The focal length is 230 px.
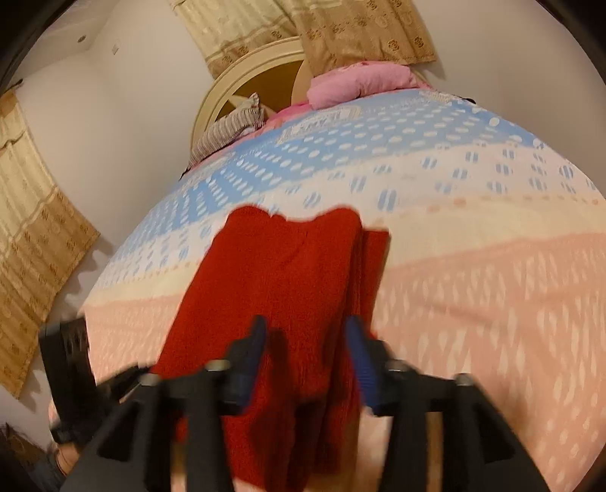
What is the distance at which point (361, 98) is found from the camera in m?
0.854

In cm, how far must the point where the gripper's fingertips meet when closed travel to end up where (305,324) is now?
3.2

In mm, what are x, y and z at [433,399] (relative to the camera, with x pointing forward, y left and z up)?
(61, -44, -47)

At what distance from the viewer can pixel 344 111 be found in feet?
2.421

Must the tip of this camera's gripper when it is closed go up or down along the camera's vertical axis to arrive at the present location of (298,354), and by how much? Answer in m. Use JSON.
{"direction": "down", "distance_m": 0.025}

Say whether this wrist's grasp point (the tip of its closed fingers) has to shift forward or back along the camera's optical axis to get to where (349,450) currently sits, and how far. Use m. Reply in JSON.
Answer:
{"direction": "back", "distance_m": 0.020}

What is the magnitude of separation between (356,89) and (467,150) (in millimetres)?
836

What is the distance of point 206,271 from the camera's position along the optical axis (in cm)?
24.6

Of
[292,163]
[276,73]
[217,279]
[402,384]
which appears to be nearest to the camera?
[402,384]

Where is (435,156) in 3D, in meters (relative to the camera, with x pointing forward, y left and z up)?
(0.294, -0.202, 0.164)

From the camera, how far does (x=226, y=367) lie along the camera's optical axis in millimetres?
78

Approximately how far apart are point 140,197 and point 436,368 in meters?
2.397

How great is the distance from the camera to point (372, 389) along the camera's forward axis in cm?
7.2

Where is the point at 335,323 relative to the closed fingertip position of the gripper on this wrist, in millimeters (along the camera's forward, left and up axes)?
(31, -21, -7)

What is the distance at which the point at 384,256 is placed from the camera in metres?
0.214

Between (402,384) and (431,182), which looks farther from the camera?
(431,182)

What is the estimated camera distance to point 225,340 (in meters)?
0.182

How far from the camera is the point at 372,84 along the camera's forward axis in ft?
2.654

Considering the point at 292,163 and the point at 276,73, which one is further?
the point at 276,73

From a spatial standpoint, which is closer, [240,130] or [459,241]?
[459,241]

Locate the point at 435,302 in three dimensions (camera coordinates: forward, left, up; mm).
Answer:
(159, -101, -32)

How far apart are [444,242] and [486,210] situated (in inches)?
2.81

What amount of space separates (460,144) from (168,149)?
7.511 ft

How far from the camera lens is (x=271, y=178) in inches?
19.51

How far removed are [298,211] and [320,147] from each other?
275 mm

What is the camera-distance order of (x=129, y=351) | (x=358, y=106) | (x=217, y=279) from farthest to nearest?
(x=358, y=106) → (x=129, y=351) → (x=217, y=279)

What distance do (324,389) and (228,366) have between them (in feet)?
0.259
